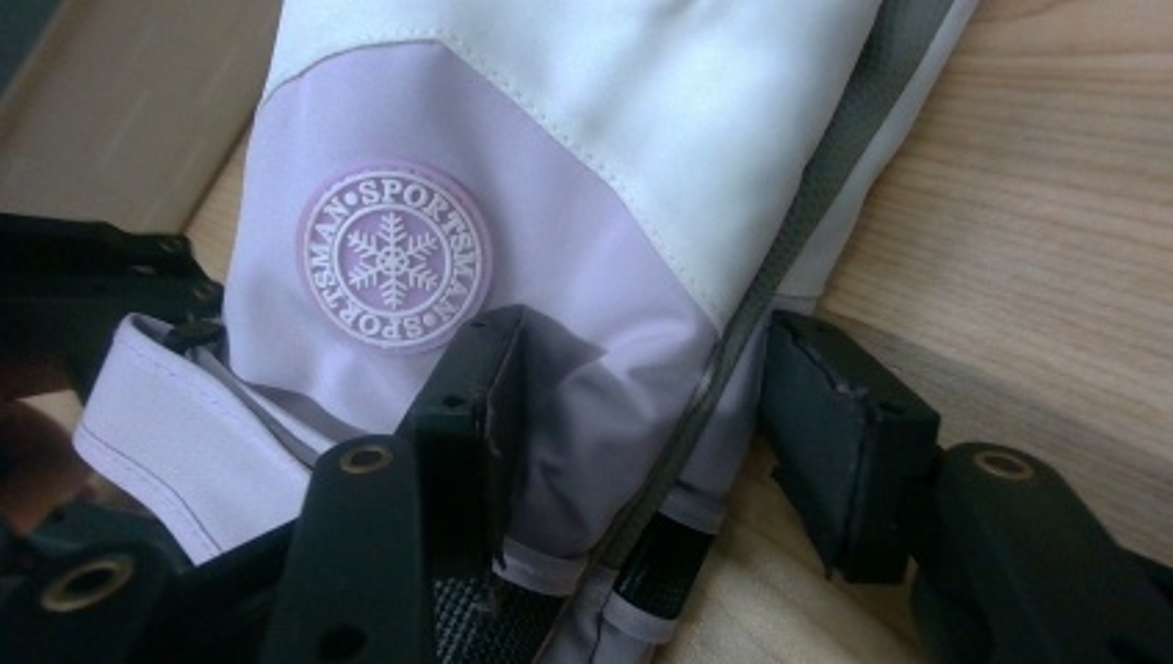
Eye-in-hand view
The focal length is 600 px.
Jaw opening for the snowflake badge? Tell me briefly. About 31 mm.
